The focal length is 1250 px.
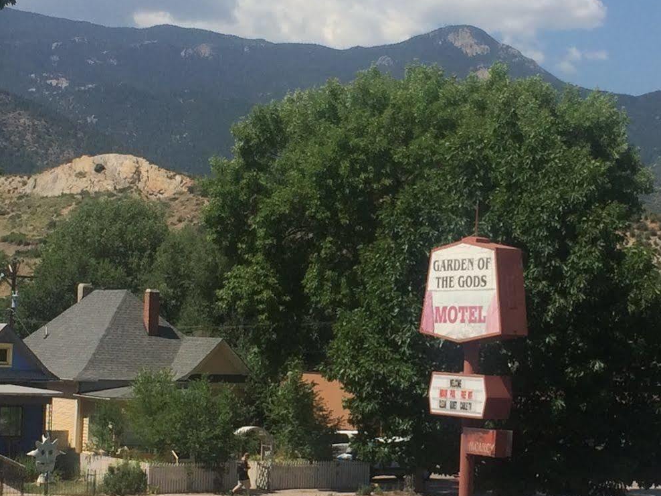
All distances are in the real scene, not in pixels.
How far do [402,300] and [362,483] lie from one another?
80.3 feet

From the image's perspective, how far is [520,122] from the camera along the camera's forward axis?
30006mm

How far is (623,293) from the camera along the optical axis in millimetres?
22356

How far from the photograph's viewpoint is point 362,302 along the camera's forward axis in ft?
84.1

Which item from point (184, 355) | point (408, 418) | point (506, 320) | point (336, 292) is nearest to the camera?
point (506, 320)

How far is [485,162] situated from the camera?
24.3 m

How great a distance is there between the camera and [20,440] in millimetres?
47625

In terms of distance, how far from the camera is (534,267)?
2240 centimetres

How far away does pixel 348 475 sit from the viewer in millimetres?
47103

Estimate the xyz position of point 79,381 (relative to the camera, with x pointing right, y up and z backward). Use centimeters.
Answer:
(-1081, -579, -5529)

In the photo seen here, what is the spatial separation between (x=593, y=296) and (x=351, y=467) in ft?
87.8

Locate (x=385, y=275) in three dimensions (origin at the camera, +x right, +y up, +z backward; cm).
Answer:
(105, -53, -2399)

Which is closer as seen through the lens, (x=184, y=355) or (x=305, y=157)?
(x=305, y=157)

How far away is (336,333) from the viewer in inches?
1005

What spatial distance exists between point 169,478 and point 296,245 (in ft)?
30.2

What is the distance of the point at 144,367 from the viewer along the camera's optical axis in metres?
55.2

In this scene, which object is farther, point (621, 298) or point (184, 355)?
point (184, 355)

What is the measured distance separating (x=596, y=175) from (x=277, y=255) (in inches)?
884

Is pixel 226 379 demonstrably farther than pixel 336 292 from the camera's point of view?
Yes

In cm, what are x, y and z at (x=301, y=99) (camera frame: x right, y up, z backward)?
(-106, 559, -4775)

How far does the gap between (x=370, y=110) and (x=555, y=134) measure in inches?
738

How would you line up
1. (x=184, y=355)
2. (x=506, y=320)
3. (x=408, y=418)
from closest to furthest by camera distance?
(x=506, y=320), (x=408, y=418), (x=184, y=355)

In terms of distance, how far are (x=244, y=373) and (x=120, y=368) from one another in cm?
553
